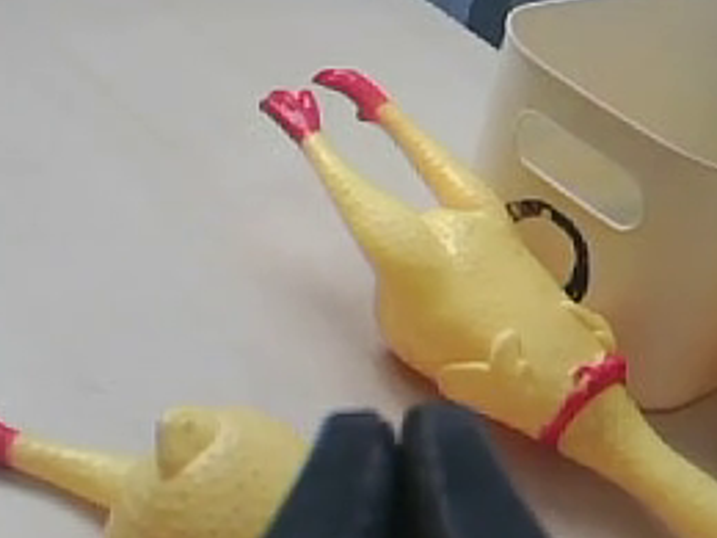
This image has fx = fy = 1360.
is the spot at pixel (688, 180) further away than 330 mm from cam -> yes
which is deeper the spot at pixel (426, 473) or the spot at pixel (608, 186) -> the spot at pixel (608, 186)
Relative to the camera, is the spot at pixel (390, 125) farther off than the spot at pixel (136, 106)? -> no
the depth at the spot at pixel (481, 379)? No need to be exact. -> 592 mm
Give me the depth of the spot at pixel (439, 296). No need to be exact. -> 601 mm
